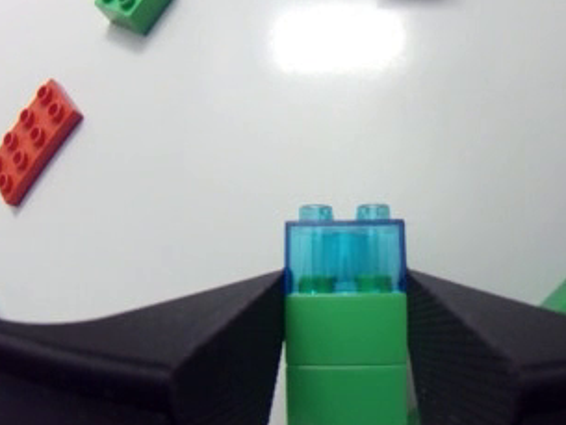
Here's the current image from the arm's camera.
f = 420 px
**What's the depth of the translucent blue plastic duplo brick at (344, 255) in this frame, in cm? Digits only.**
10.5

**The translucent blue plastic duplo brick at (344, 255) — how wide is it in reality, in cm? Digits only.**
1.8

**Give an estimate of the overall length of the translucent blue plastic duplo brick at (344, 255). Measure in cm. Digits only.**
3.0

